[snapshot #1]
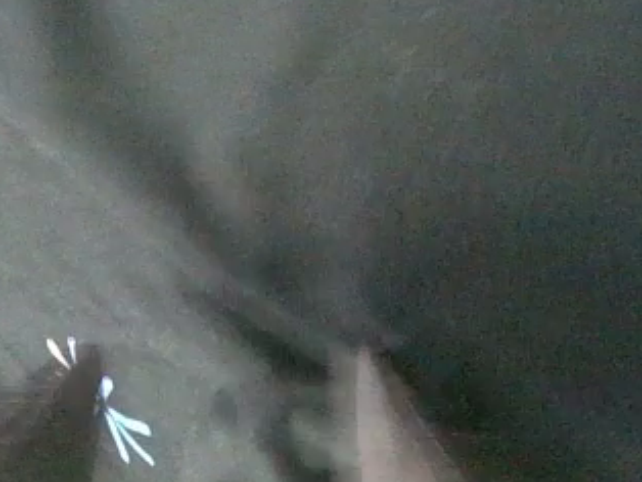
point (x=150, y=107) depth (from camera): 0.15 m
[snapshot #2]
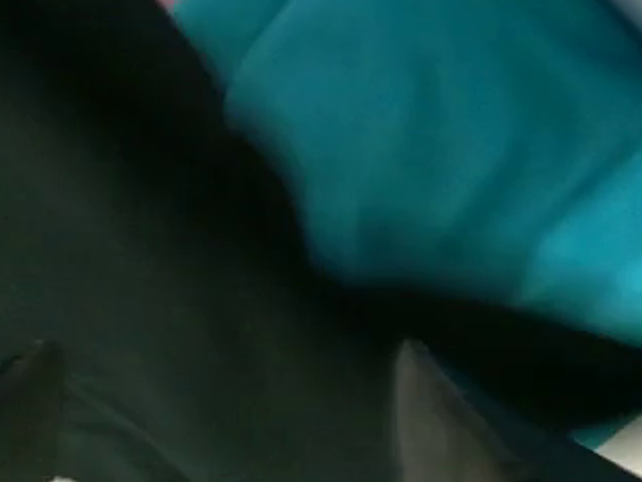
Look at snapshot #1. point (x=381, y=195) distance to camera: 0.12 m
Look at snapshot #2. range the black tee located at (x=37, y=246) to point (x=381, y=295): 0.12 m
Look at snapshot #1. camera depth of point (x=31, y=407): 0.12 m
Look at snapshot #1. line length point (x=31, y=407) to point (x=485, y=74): 0.08 m
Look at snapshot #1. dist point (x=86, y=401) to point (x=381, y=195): 0.07 m
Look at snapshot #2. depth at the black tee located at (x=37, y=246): 0.27 m
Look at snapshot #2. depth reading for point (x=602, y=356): 0.30 m
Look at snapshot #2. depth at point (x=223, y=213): 0.27 m
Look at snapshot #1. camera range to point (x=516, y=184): 0.10 m
